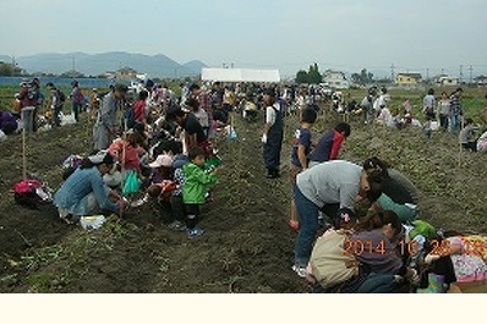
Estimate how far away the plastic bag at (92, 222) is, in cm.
717.2
